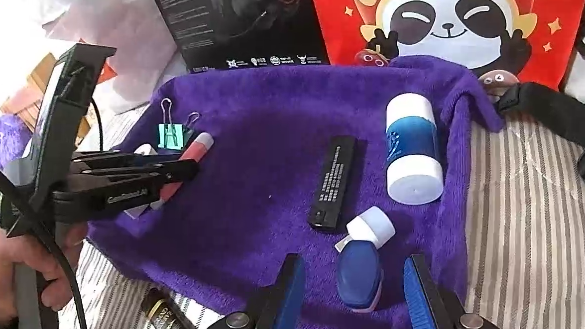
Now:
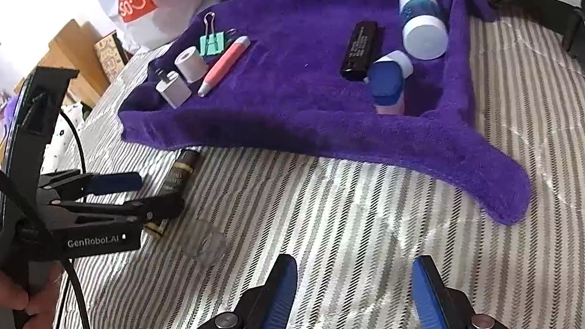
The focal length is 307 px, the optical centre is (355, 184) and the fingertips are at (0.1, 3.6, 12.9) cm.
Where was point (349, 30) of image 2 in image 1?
[323, 142]
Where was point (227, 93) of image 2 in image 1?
[184, 220]
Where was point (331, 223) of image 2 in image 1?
out of view
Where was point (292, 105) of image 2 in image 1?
[254, 259]
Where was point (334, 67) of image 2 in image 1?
[303, 204]
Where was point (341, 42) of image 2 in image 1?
[313, 161]
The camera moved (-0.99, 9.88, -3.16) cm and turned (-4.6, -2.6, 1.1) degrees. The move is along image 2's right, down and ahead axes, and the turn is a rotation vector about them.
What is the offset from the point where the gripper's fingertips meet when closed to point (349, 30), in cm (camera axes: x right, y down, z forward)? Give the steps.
Match in image 1: (323, 142)
Lens distortion: too large to triangulate
Depth by eye ≈ 27.5 cm
Right of the camera ≈ -0.6 cm
Down from the camera ≈ -15.2 cm
Offset = (right, down, depth) − fingertips = (-0.6, -15.2, 27.5) − (0.1, 3.6, 12.9) = (-0.7, -18.8, 14.6) cm
Would closing now pinch that exact spot? no
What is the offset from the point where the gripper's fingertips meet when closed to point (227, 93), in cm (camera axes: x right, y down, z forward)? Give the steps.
Match in image 1: (184, 220)
Lens distortion: too large to triangulate
Depth by eye ≈ 26.5 cm
Right of the camera ≈ -12.2 cm
Down from the camera ≈ -8.7 cm
Offset = (right, down, depth) − fingertips = (-12.2, -8.7, 26.5) − (0.1, 3.6, 12.9) = (-12.3, -12.3, 13.6) cm
Would closing now pinch that exact spot? no
